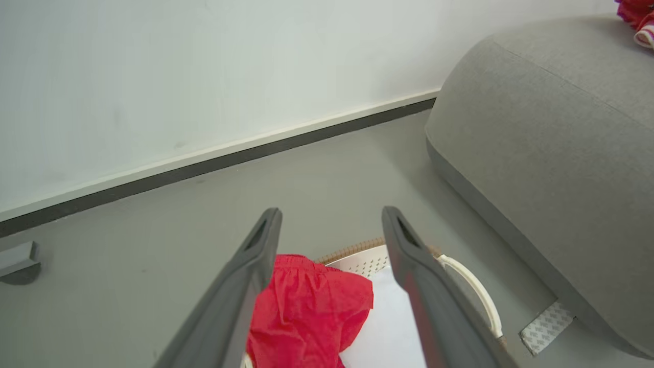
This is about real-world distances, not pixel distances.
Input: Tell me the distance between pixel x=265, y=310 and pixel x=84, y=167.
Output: 53.9 centimeters.
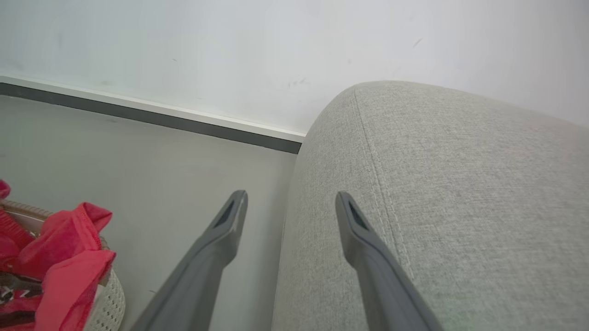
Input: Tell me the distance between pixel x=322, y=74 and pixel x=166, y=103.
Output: 42.4 centimeters.
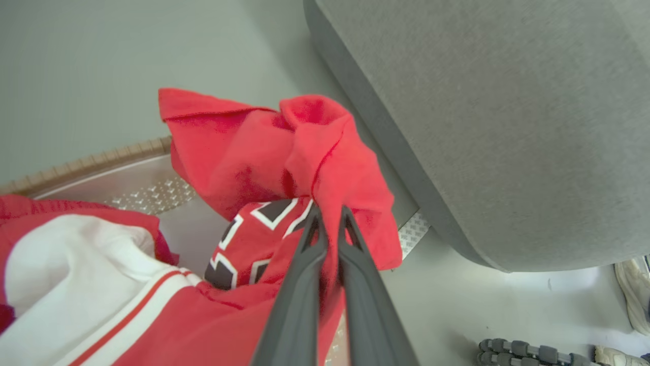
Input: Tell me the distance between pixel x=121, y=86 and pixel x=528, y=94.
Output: 48.8 centimeters.
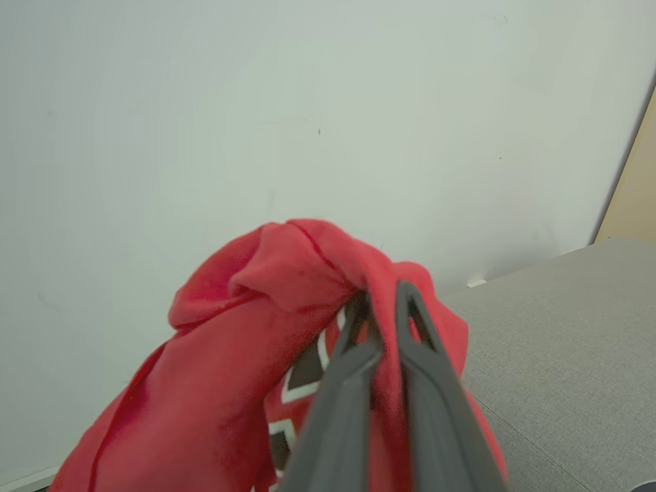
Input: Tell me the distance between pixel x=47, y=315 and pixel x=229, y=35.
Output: 46.7 centimeters.
